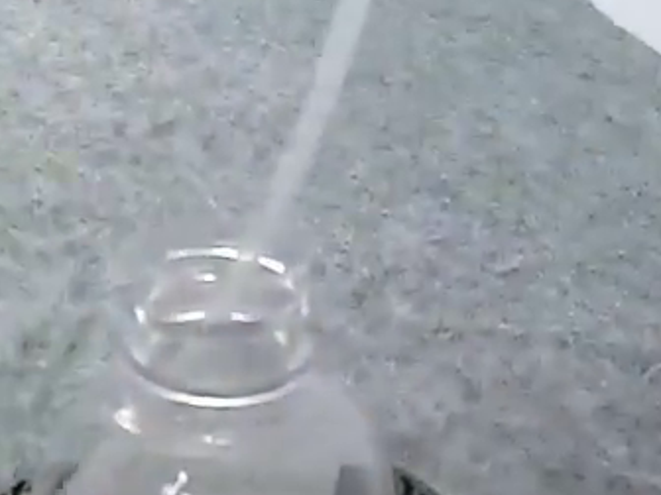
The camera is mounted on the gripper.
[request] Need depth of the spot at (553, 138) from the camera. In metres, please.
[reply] About 0.362 m.
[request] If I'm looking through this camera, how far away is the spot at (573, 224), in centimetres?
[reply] About 33.2 cm.
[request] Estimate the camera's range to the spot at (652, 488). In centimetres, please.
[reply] About 26.5 cm.
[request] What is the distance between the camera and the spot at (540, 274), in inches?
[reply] About 12.4 in.
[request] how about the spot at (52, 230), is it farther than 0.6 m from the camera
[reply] Nope.
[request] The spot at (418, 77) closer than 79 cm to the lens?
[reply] Yep.
